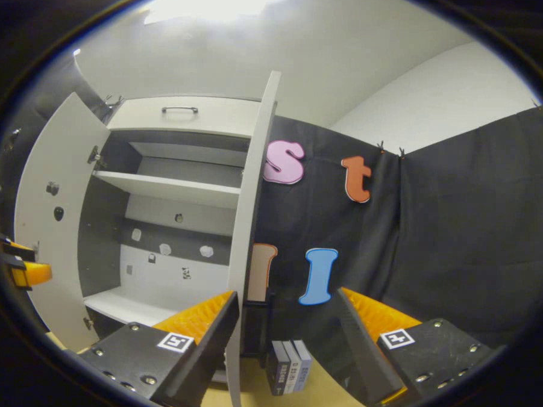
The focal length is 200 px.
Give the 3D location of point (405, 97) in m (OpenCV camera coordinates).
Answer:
(0.994, -0.944, 1.024)

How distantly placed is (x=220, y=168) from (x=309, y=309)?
0.758m

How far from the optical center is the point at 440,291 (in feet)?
1.475

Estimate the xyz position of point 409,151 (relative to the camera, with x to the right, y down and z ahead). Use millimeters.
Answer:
(809, -366, 913)

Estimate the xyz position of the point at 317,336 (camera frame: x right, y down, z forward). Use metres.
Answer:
(0.204, 0.704, 0.692)

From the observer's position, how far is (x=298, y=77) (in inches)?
56.24

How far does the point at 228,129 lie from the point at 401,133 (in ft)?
3.787

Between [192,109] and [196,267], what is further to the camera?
[196,267]

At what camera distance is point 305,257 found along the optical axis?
0.747m

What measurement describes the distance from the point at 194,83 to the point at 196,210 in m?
1.560

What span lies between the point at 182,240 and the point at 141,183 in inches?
12.68

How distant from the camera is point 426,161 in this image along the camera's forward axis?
727 mm

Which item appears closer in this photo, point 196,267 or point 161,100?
point 161,100

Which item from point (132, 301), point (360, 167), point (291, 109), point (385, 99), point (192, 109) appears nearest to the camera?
point (192, 109)

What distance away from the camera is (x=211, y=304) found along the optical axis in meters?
0.119

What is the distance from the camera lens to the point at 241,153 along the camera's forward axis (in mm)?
563

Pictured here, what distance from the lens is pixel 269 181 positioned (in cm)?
78.4

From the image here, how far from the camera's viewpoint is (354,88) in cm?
143.7

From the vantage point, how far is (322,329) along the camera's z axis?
703 millimetres

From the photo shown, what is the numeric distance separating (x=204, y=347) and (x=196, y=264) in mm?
696

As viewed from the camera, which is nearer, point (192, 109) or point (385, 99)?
point (192, 109)

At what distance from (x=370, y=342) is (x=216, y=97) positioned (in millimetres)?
646

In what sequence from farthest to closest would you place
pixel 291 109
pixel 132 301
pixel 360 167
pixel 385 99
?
pixel 291 109 → pixel 385 99 → pixel 360 167 → pixel 132 301
